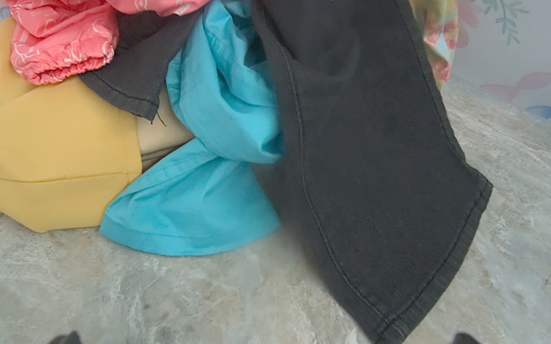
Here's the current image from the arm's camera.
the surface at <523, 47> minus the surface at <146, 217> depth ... 0.22 m
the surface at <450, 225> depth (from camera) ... 0.37 m
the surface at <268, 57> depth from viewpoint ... 0.31 m
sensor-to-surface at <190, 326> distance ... 0.32 m
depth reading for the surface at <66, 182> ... 0.33 m
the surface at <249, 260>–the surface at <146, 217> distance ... 0.10 m
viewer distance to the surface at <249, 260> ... 0.36 m
